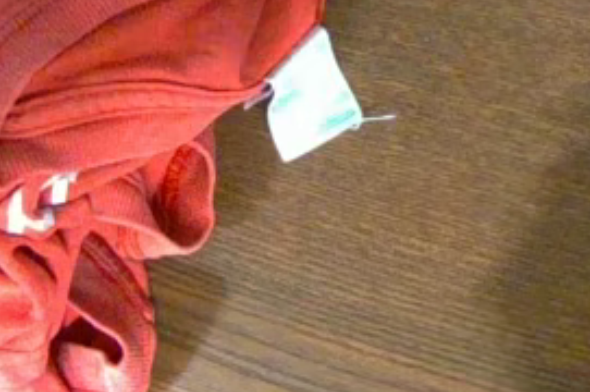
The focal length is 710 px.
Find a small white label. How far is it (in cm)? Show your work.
Position in the image: (314, 109)
Edge pixels: (288, 60), (325, 143)
Apparent size = √((325 - 288)² + (143 - 60)²) = 91 px
Real size ≈ 3.2 cm
Depth = focal length × real size / apparent size = 710 × 3.2 / 91 = 25.0 cm
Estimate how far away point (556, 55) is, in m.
0.23
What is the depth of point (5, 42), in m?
0.20
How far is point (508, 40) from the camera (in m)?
0.24
